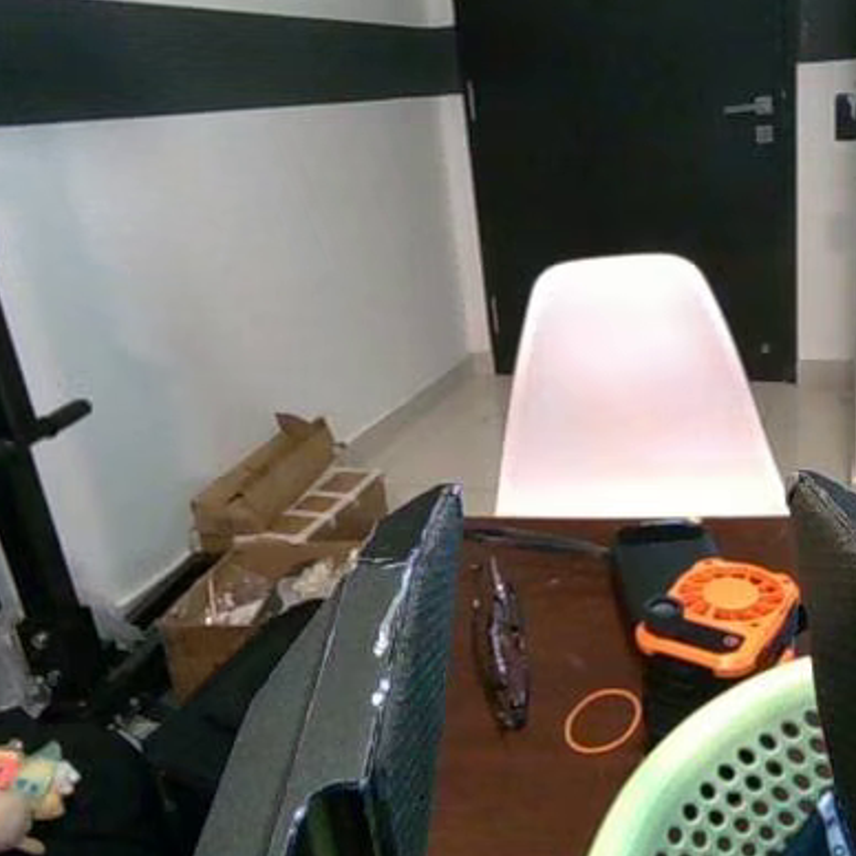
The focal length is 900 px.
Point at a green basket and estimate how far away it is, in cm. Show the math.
Location: (707, 812)
Edges: (651, 752), (785, 841)
Apparent size = sqrt((785 - 651)^2 + (841 - 752)^2) = 161 px
True size ≈ 6.1 cm
Depth = focal length * true size / apparent size = 900 * 6.1 / 161 = 34.1 cm
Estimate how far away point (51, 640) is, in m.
1.32
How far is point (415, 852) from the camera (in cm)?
8.1
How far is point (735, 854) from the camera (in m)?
0.33
